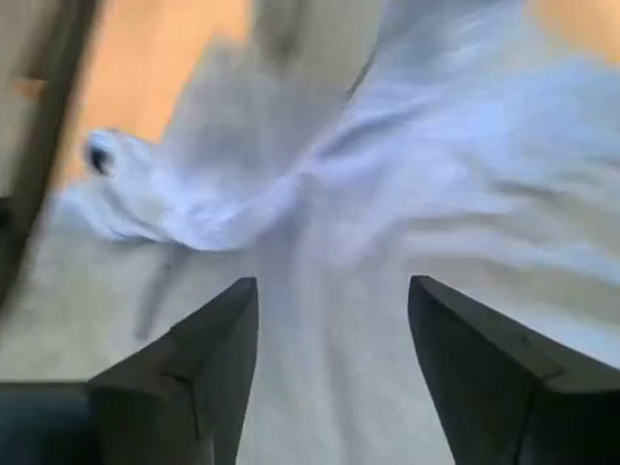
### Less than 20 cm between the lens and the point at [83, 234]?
no

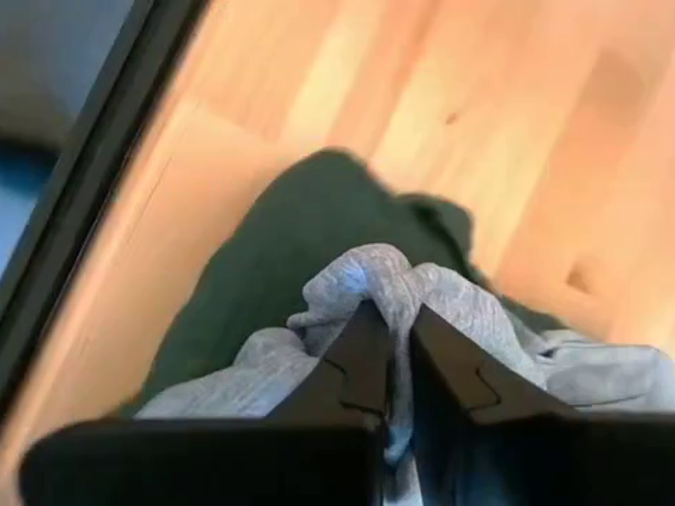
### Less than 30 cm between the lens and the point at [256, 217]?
yes

